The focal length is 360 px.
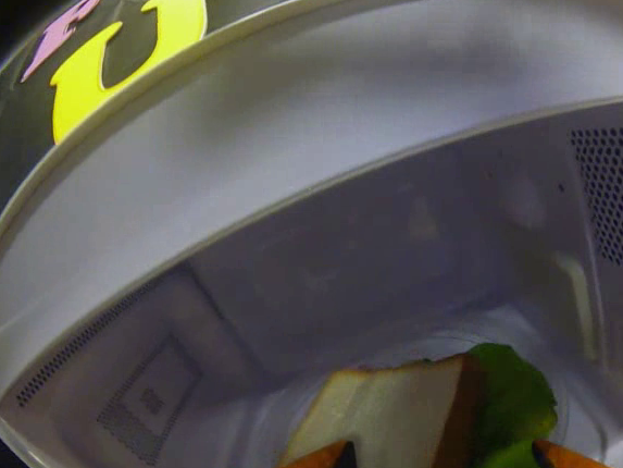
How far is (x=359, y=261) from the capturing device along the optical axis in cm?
29.6

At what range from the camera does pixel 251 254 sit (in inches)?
11.79

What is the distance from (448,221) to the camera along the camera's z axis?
0.280 metres

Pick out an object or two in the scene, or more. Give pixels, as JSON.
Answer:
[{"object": "sandwich", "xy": [427, 456]}]

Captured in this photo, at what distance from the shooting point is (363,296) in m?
0.297

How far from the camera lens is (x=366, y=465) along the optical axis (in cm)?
10.6

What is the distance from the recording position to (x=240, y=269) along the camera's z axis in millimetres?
301

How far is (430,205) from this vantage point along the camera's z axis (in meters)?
0.283
